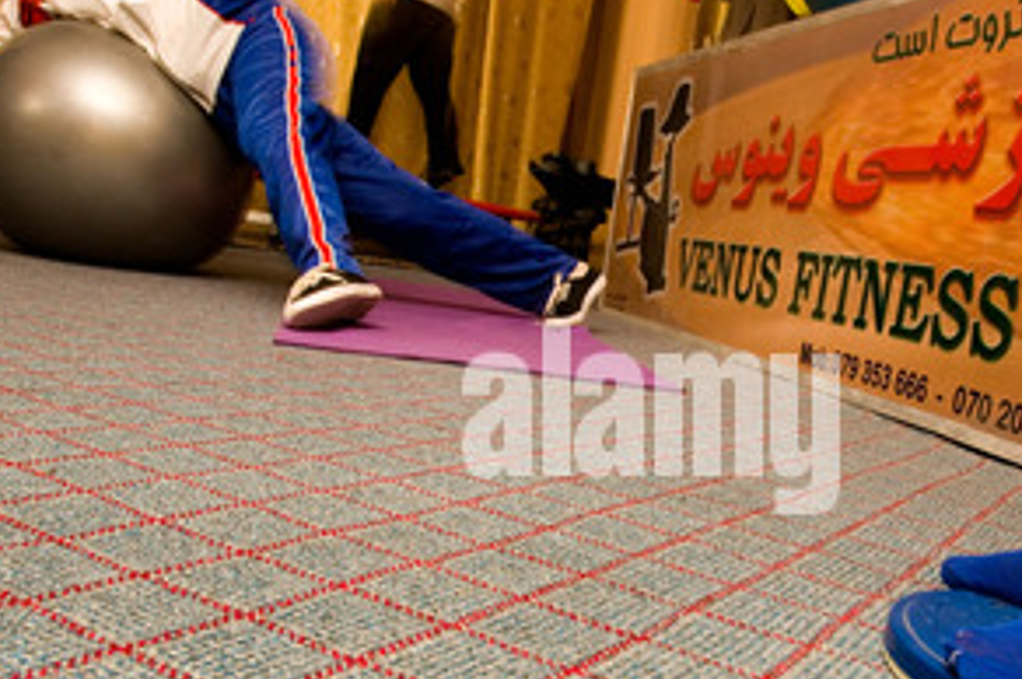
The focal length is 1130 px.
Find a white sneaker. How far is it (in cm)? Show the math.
Location: (330, 299)
Opposite edges: (285, 309), (379, 288)
Size in the image = sqrt((379 - 285)**2 + (309 - 288)**2) = 96 px
Physical size ~ 20.1 cm
Distance = focal length * physical size / size in the image = 1130 * 20.1 / 96 = 236.6 cm
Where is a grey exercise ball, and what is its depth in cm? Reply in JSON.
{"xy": [99, 152], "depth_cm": 261.6}
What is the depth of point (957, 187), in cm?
226.5
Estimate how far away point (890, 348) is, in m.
2.42
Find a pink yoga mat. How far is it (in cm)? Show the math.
Location: (474, 337)
Opposite edges: (281, 330), (673, 386)
Size in the image = sqrt((673 - 281)**2 + (386 - 330)**2) = 396 px
Physical size ~ 95.0 cm
Distance = focal length * physical size / size in the image = 1130 * 95.0 / 396 = 271.1 cm
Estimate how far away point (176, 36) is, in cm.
267.1
